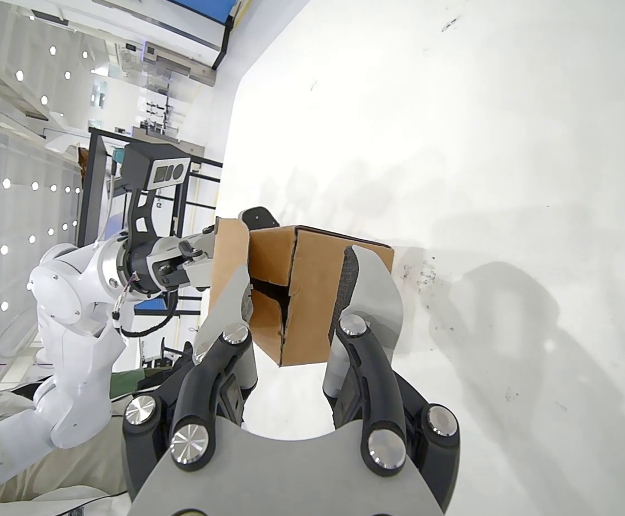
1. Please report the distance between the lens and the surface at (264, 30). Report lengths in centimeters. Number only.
248
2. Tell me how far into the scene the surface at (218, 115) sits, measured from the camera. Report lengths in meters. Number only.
3.48
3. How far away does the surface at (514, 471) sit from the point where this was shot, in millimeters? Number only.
116
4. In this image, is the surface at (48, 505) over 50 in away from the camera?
no
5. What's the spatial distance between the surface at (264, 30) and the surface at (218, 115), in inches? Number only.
52
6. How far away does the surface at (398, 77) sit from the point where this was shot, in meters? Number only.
0.21
